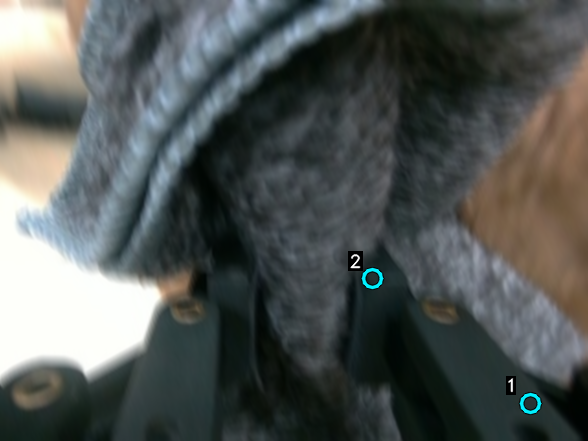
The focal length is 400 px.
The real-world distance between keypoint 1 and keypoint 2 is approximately 3.1 centimeters.
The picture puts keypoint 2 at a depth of 7.7 centimeters.
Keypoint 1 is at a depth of 5.4 centimeters.
